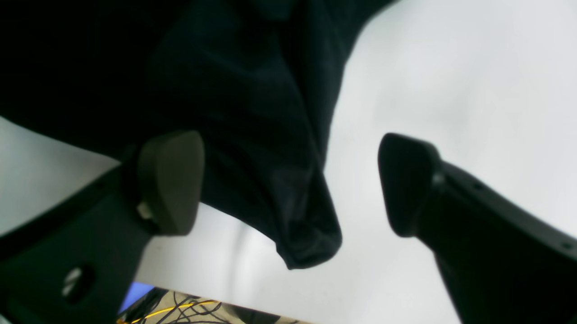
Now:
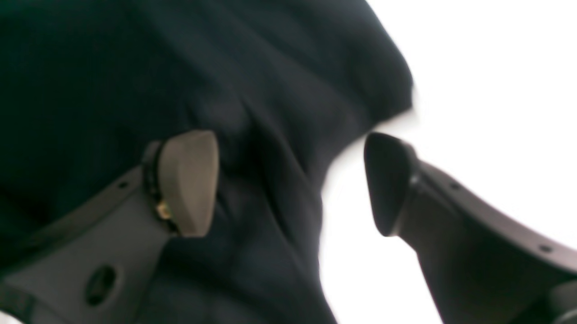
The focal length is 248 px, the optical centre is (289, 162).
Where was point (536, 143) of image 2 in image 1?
out of view
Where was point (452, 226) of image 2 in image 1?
on the gripper
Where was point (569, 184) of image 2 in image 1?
out of view
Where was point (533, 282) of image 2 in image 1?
on the gripper
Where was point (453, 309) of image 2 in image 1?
on the gripper
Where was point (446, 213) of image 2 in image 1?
on the gripper
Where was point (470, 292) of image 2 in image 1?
on the gripper
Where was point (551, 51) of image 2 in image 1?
out of view
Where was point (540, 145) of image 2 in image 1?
out of view
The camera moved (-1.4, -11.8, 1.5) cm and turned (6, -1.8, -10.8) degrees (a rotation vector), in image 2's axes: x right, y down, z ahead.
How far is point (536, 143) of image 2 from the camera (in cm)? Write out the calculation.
Match in image 1: out of view, so can't triangulate
Estimated depth ≈ 19.2 cm
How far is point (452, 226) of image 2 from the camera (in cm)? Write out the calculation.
Match in image 1: it moves with the camera, so can't triangulate
Estimated depth ≈ 6.2 cm
